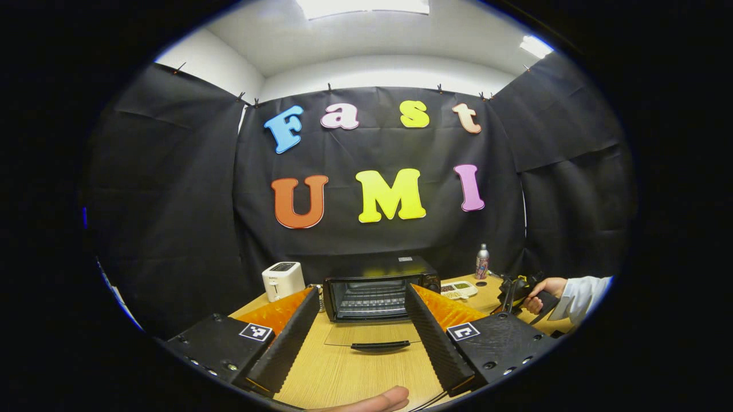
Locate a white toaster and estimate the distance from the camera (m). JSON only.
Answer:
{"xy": [282, 280], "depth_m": 0.554}

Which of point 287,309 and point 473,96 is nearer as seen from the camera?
point 287,309

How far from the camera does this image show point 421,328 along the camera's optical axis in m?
0.09

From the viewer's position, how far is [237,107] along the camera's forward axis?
0.77 meters

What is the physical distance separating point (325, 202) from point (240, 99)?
991mm

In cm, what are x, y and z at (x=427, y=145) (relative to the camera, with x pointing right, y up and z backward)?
(34.7, 40.4, -90.1)

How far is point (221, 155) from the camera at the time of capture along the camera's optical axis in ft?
2.38

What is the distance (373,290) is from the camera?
622mm

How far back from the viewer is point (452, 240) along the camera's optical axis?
82.6cm

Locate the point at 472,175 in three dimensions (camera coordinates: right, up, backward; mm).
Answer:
(581, 208, -841)

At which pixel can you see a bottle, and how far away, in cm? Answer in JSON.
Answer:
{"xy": [482, 261], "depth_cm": 62.0}

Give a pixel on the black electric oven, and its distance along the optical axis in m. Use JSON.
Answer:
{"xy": [371, 294], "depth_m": 0.597}

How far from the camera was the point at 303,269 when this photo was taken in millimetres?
850

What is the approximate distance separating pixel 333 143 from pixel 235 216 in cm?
71.0

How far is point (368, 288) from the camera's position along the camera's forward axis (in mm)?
652

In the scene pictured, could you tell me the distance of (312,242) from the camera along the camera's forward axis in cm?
86.3

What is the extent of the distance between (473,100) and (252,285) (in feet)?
6.42

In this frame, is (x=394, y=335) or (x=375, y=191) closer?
(x=394, y=335)

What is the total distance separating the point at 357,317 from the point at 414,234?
0.53m

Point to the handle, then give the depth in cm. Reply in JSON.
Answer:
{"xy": [380, 346], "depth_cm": 32.0}

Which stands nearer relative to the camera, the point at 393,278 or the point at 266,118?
the point at 393,278
